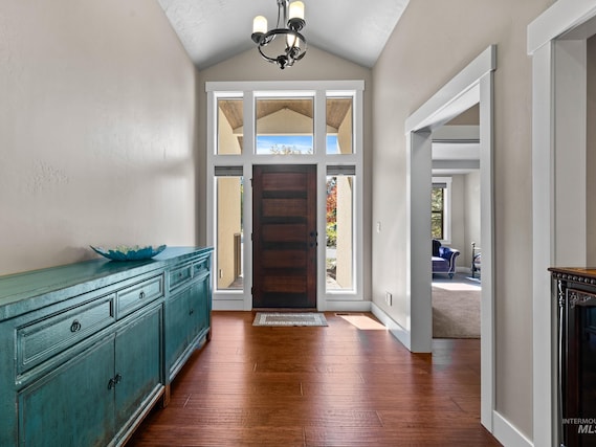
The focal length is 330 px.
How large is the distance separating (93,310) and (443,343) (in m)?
3.14

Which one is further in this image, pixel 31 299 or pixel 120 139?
pixel 120 139

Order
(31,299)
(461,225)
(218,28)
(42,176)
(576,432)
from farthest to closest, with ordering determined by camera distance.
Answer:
1. (461,225)
2. (218,28)
3. (42,176)
4. (576,432)
5. (31,299)

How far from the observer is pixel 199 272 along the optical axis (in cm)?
297

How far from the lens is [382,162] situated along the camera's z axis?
4038mm

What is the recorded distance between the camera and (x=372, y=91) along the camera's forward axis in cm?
450

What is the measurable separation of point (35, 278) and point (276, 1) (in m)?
3.53

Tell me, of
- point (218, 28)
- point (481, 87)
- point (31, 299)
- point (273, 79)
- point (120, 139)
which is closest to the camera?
point (31, 299)

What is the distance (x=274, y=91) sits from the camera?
4.52m

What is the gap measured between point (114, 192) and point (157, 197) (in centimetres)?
77

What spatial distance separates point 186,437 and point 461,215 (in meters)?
8.61

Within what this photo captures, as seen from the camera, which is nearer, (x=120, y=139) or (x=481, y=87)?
(x=481, y=87)

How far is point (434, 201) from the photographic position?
9.01 meters

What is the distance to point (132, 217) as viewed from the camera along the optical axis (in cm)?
259

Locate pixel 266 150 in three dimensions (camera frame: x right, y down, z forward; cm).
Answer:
(-44, -101, 458)

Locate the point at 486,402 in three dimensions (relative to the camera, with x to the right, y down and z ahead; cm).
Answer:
(109, 104, 197)

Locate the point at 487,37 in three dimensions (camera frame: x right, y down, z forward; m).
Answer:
(1.10, -1.08, 1.98)

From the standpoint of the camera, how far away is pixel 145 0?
2.80 meters

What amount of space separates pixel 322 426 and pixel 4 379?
162 cm

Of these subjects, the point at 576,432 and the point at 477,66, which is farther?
the point at 477,66

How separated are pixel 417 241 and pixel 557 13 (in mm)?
1979

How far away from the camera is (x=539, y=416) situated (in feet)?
5.11

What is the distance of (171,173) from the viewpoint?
3451mm
